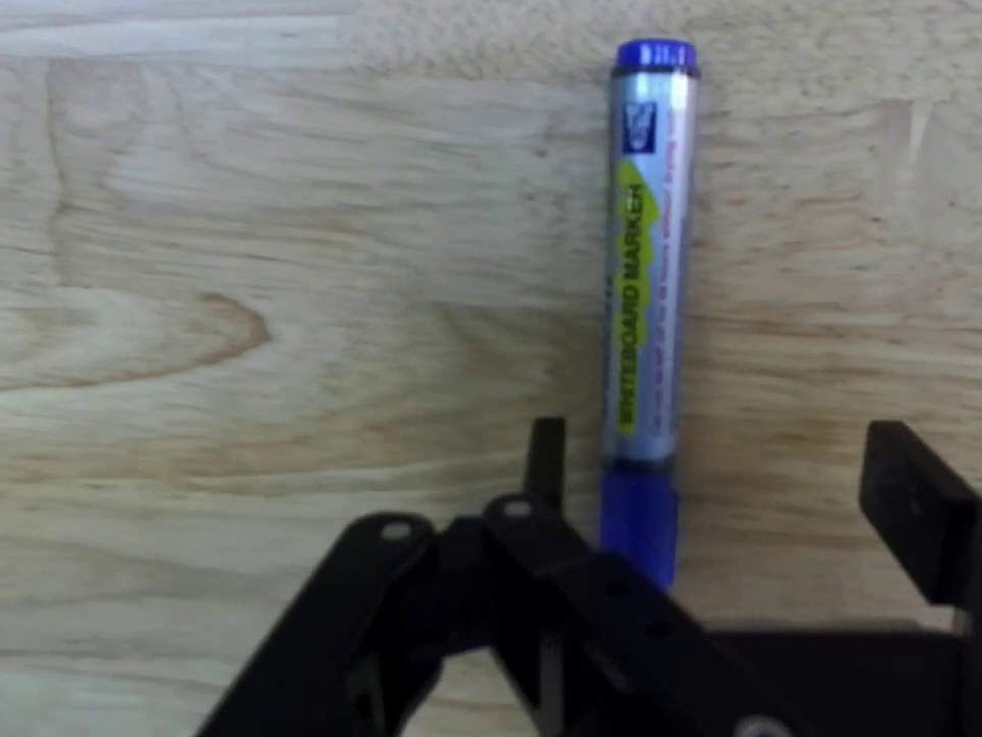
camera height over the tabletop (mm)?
181mm
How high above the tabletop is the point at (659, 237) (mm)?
15mm
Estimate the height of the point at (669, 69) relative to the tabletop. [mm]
16mm
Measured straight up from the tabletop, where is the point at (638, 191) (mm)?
15mm
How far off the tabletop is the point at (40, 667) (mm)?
0mm
